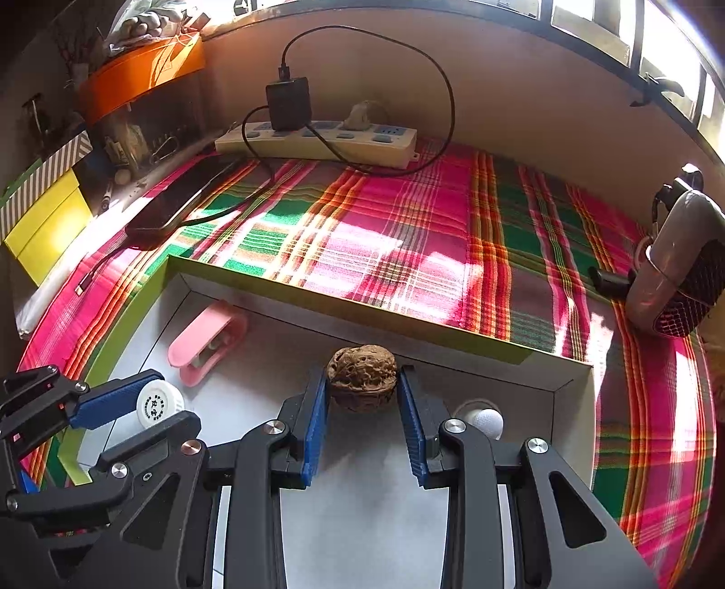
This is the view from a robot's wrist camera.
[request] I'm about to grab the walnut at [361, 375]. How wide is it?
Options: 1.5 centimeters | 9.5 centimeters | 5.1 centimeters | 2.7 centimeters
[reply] 2.7 centimeters
